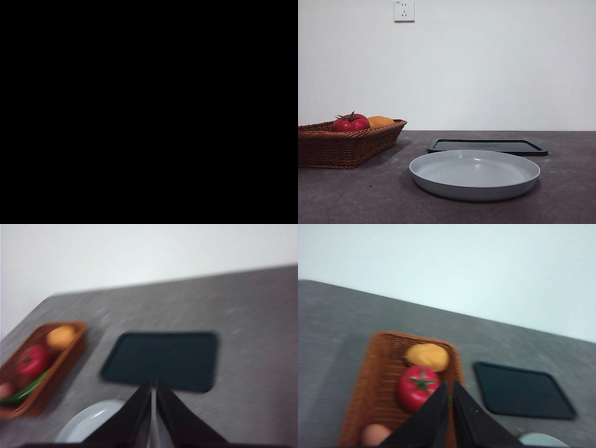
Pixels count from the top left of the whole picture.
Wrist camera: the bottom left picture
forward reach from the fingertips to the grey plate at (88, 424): 8.5 in
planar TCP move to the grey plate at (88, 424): 4.9 in left and 9.4 in down
